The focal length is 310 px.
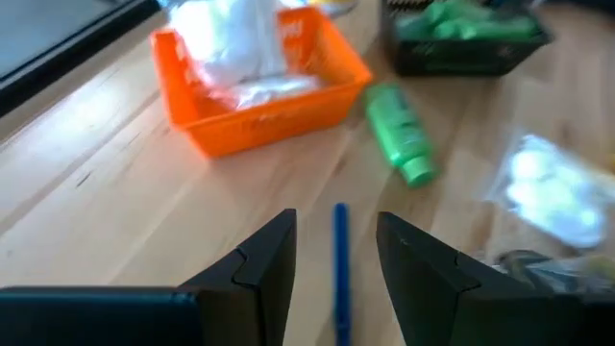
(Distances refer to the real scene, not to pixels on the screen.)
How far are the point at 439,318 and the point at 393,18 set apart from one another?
30.0cm

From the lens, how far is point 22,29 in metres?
0.308

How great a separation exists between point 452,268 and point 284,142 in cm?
21.6

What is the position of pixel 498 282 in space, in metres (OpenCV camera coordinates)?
(0.037, 0.021, 0.061)

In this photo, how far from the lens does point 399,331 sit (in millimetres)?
195

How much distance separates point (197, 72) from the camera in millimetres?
260

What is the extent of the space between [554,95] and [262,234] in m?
0.382

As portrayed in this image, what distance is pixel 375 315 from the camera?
7.82 inches

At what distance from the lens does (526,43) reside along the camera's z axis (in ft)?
0.966

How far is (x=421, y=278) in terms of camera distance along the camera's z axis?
7.3 centimetres

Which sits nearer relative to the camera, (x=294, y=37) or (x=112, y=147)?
(x=112, y=147)

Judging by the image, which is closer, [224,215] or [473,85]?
[224,215]

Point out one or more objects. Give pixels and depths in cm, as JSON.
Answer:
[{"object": "orange bin", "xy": [259, 91], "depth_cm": 23.1}, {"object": "thin blue stick", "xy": [339, 264], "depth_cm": 21.5}]

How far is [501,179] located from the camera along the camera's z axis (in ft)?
0.857

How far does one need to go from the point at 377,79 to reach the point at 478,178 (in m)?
0.140

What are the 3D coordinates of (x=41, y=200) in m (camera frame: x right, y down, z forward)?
(-0.196, 0.018, 0.225)

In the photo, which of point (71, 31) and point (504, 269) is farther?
point (71, 31)

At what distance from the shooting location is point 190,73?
283mm
